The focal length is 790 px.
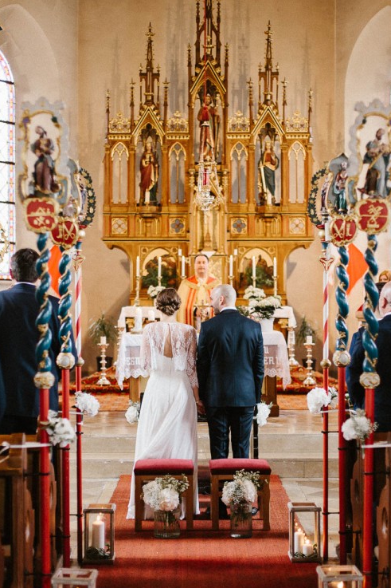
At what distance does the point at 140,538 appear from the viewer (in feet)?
18.6

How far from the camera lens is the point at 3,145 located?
13843 mm

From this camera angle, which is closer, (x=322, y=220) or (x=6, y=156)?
(x=322, y=220)

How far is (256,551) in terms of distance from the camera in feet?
17.6

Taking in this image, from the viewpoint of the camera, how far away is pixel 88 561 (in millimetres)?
5087

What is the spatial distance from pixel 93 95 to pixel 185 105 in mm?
1693

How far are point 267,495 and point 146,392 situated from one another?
1.21 meters

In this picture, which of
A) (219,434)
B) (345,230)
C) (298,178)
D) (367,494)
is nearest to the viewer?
(367,494)

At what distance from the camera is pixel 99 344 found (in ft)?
44.7

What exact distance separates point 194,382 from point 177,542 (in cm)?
120

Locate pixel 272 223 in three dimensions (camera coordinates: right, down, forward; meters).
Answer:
(1.27, -1.15, 12.97)

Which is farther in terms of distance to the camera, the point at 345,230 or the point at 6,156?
the point at 6,156

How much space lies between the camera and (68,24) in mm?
14386

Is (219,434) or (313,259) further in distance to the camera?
(313,259)

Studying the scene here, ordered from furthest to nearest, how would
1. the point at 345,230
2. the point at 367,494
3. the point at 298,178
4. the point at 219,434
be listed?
the point at 298,178 → the point at 219,434 → the point at 345,230 → the point at 367,494

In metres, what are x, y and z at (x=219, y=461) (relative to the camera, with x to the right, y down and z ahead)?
(0.18, 1.23, 5.78)

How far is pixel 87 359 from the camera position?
14.1 meters

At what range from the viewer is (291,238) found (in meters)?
12.8

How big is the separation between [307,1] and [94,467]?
10.2 metres

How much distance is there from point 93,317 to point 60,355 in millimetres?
9341

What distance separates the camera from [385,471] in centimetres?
428

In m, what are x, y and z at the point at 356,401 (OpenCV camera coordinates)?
(1.01, 0.67, 4.94)

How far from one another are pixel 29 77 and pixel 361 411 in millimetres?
11737
